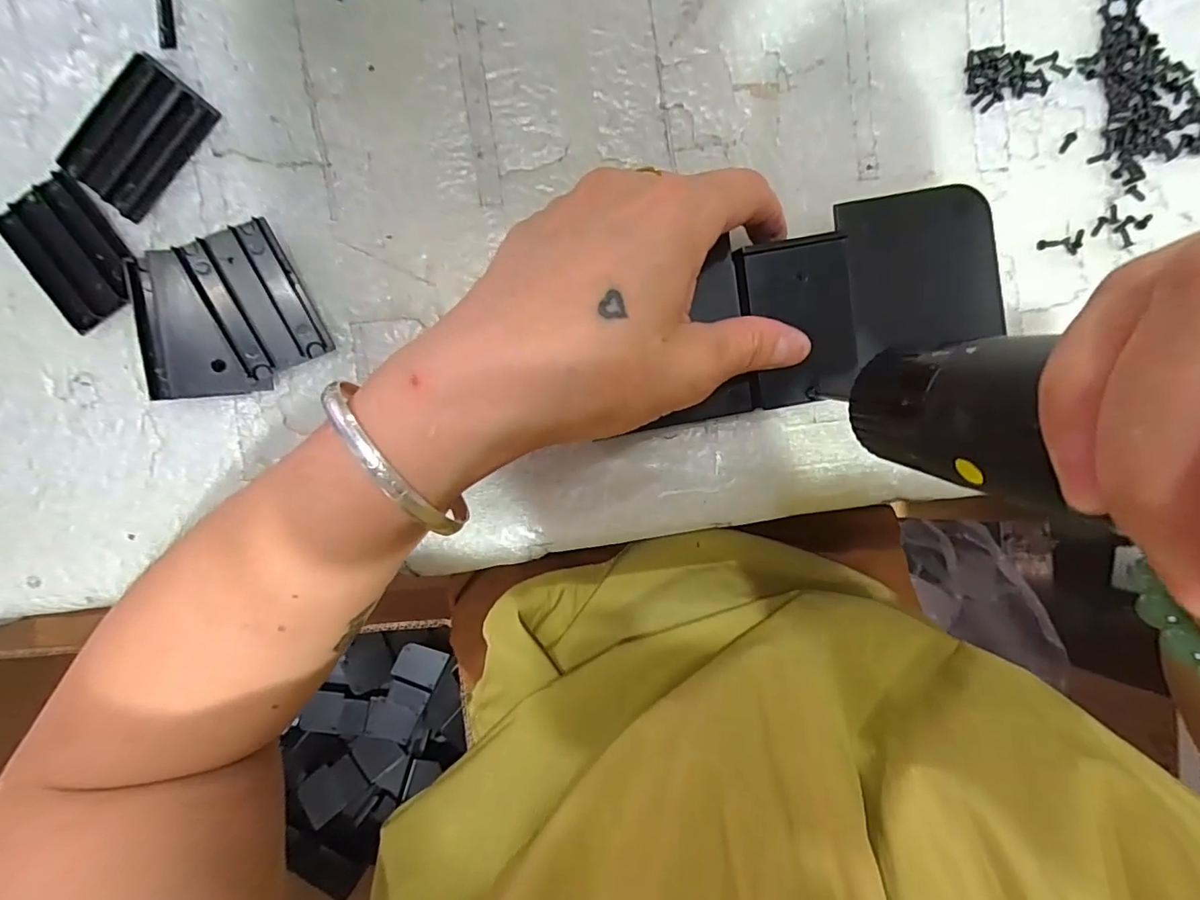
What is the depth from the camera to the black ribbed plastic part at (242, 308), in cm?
21.1
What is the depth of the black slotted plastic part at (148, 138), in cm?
20.7
